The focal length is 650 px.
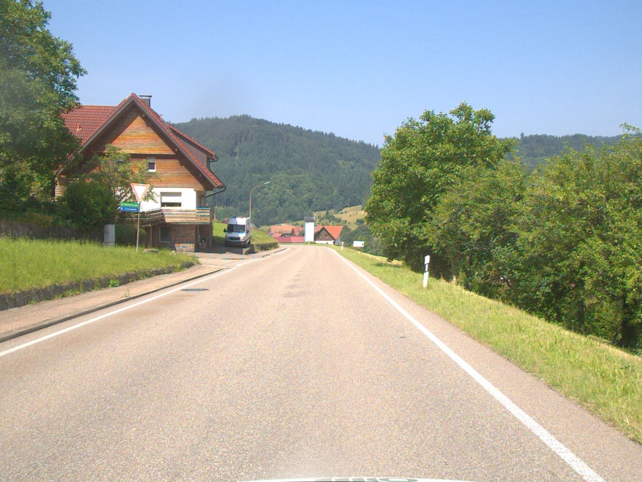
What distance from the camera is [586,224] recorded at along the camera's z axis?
52.0ft

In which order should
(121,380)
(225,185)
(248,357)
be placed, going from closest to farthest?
1. (121,380)
2. (248,357)
3. (225,185)

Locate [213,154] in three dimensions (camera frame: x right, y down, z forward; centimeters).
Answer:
(-919, -702, 5562)

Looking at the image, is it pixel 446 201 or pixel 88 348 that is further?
pixel 446 201

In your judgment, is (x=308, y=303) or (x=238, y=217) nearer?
(x=308, y=303)

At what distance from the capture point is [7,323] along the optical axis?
10839 mm

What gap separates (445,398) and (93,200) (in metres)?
32.0

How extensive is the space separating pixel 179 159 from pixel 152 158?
2135 millimetres

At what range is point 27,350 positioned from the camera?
29.5 feet

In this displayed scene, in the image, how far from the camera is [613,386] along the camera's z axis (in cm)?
639

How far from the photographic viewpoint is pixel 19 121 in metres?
27.7

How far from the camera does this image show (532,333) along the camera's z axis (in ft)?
32.6

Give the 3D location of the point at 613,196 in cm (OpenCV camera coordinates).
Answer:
(750, -110, 1649)

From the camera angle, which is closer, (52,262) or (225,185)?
(52,262)

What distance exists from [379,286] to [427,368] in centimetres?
1291

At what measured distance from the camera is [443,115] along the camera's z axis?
107ft

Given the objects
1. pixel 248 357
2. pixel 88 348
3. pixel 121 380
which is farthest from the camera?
pixel 88 348

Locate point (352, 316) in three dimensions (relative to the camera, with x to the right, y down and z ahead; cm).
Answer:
(63, 141, 1272)

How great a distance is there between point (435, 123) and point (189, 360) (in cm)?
2663

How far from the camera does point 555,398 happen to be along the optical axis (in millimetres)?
6264

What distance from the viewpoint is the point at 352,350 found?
347 inches

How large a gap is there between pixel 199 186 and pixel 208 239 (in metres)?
7.51

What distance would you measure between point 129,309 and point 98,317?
58.2 inches
